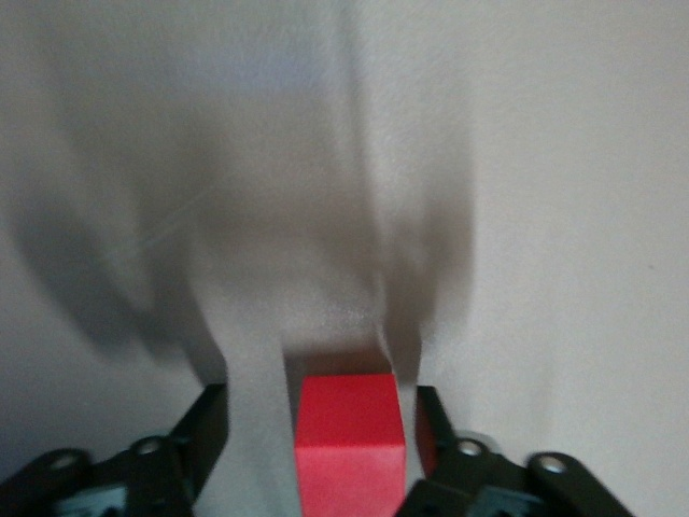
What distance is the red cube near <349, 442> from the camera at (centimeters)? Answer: 12.7 centimeters
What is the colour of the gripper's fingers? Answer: Black
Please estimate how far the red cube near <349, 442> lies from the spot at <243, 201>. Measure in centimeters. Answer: 8.5 centimeters
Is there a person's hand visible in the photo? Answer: No, there is no person's hand visible in the photo.
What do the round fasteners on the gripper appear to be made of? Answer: The round fasteners appear to be made of metal.
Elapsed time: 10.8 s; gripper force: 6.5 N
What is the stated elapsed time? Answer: The stated elapsed time is 10.8 s.
